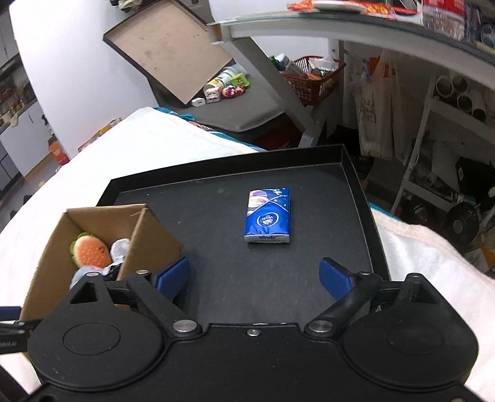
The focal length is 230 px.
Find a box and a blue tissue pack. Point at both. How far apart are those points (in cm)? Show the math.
Box: at (148, 238), depth ≈ 19.1 cm
Blue tissue pack: at (268, 217), depth ≈ 26.1 cm
Gap across the image ≈ 11.2 cm
Depth gap = 26.1 − 19.1 = 7.0 cm
Distance = √(gap across the image² + depth gap²) = √(11.2² + 7.0²) = 13.2 cm
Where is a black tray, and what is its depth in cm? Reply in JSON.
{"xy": [217, 217], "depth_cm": 30.4}
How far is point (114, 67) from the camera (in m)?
1.14
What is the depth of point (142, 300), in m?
0.07
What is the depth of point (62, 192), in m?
0.45
